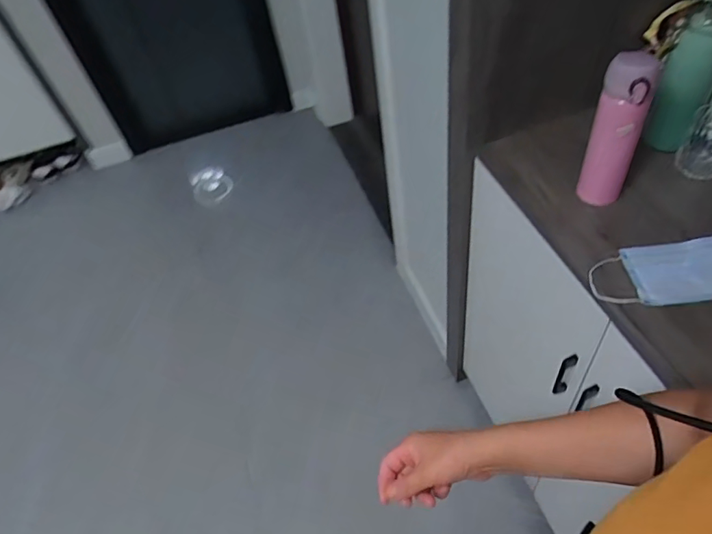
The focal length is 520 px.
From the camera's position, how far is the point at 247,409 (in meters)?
1.935

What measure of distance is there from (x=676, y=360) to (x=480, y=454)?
0.293 metres

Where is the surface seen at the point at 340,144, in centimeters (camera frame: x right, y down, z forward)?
(-7.4, -61.7, 262.4)

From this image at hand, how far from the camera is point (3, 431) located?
1.874 meters

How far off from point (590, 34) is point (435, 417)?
128.7 centimetres

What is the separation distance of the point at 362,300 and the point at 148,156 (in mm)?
1231

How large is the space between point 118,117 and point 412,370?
171.9 cm

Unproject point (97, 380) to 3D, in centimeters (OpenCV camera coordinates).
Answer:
(-93.1, 41.2, 193.7)

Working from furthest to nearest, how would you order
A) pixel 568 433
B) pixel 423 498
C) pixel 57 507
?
pixel 57 507 → pixel 423 498 → pixel 568 433

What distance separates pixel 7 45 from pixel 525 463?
7.680 feet

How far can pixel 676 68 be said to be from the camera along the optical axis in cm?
69.9

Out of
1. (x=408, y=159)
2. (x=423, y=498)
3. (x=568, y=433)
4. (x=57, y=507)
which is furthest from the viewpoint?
(x=57, y=507)

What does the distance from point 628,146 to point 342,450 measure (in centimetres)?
154.3

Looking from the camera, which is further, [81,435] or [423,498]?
[81,435]

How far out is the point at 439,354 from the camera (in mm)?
1635

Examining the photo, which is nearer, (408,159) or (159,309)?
(408,159)

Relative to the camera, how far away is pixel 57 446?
6.213ft

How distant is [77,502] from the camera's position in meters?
1.869

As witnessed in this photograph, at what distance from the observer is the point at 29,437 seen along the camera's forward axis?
1895 mm

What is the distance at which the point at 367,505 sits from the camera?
1878mm

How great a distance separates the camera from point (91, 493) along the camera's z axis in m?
1.877

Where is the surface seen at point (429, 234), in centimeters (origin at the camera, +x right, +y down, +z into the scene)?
(24.0, -10.5, 166.4)
